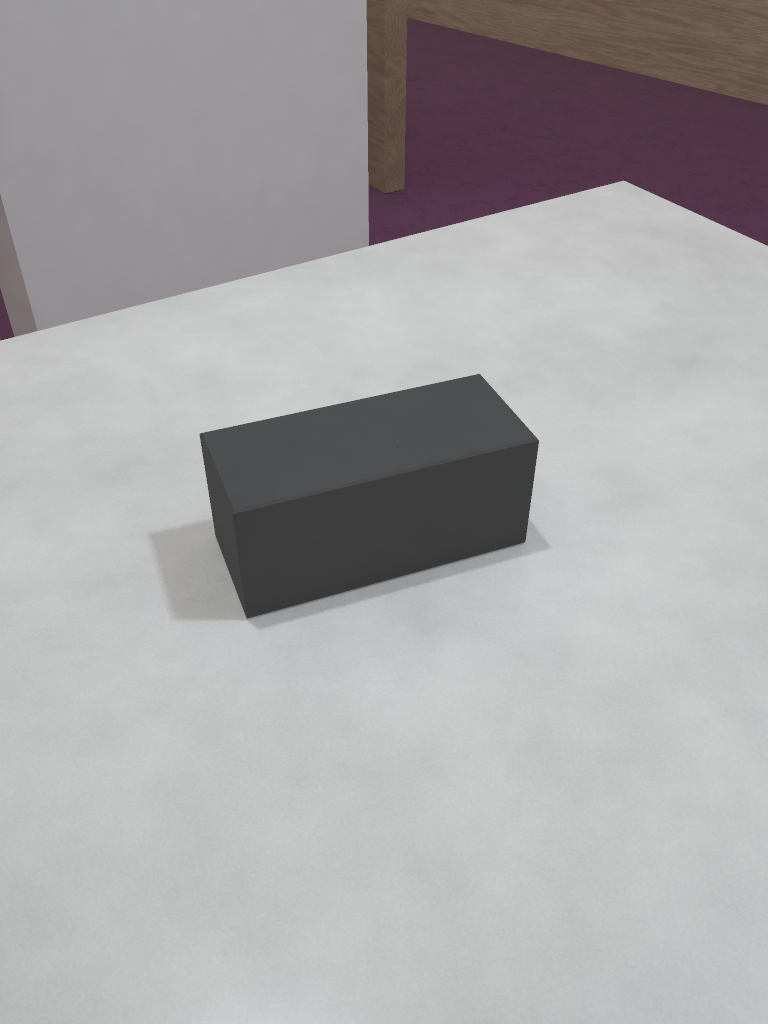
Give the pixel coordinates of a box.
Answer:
[367, 490]

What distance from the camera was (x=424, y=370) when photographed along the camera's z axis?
42.8cm

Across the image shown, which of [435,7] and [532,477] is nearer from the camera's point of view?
[532,477]

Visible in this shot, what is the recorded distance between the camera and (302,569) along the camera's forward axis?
30.2 cm

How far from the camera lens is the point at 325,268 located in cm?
51.1

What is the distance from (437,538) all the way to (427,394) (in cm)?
5.2

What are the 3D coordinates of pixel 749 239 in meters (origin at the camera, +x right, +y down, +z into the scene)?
(0.216, -0.161, 0.541)

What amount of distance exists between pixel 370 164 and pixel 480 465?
7.009 feet

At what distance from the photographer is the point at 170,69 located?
1.204 m

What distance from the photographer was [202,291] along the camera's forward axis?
1.605 ft

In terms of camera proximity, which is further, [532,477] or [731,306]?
[731,306]

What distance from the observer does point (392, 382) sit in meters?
0.420

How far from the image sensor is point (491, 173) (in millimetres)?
2371

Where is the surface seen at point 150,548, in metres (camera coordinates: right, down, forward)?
(-0.085, 0.013, 0.334)

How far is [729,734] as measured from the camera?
27.2 centimetres

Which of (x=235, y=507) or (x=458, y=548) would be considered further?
(x=458, y=548)

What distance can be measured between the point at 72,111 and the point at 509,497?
1.084 metres

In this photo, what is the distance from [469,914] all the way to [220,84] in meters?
1.251
